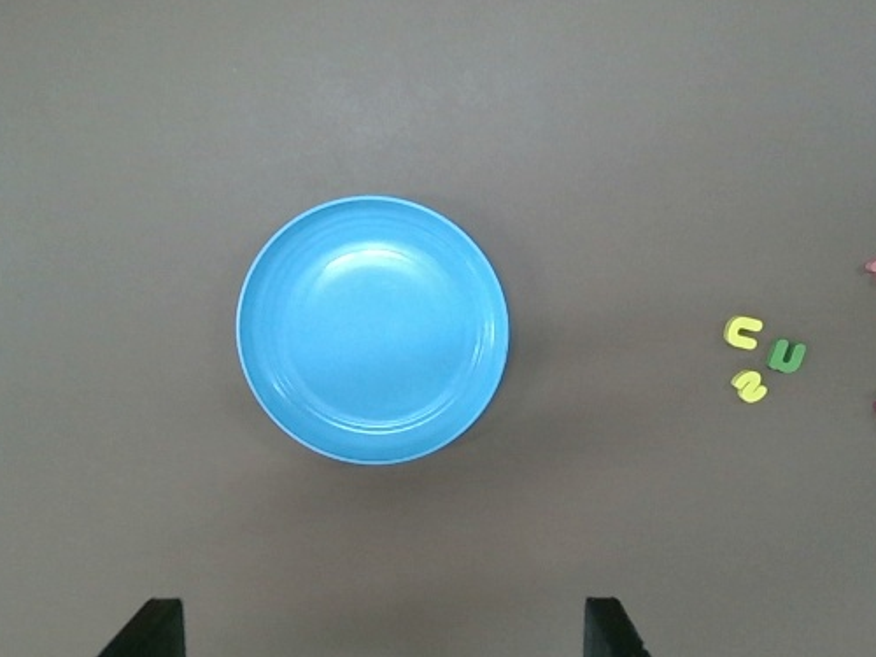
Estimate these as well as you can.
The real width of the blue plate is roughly twenty centimetres.
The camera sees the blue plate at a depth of fifty-one centimetres.
